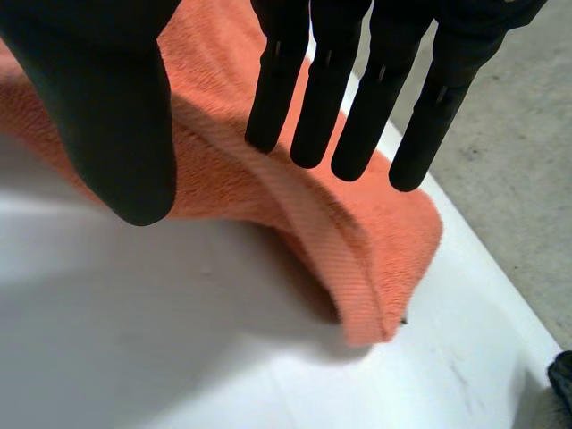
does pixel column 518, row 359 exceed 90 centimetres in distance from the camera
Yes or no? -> no
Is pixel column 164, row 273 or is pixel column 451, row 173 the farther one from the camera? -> pixel column 451, row 173
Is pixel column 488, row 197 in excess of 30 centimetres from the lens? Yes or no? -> yes
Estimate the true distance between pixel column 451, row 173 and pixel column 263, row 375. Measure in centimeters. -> 56.6 centimetres
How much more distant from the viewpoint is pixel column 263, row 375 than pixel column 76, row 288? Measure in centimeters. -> 2.8 centimetres
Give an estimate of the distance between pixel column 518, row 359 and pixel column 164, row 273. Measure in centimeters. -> 37.5 centimetres
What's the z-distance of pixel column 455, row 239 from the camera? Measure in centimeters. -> 46.8 centimetres
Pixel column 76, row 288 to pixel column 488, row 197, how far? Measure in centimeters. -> 61.0 centimetres
